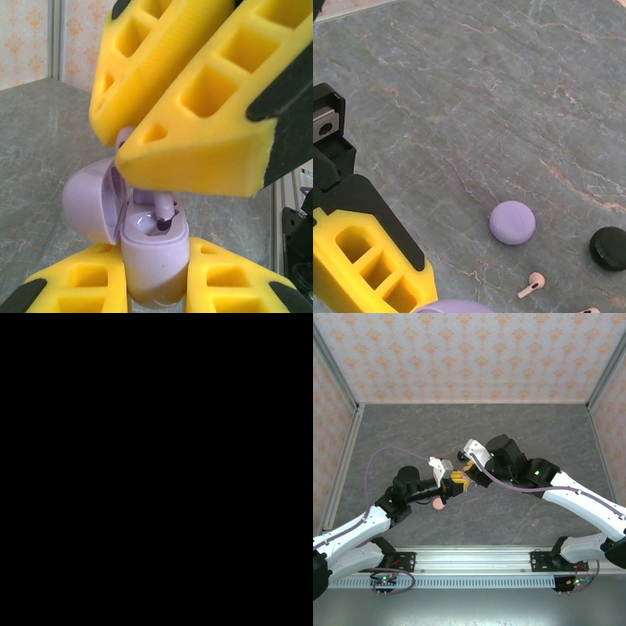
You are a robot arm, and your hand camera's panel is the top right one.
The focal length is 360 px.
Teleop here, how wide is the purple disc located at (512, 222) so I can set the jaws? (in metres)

That'd be about 0.050 metres.

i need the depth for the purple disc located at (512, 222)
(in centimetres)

I'd say 38.5 centimetres.

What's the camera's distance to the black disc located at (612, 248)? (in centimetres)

That's 38.0 centimetres.

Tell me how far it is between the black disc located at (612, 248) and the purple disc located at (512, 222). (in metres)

About 0.109 metres apart.

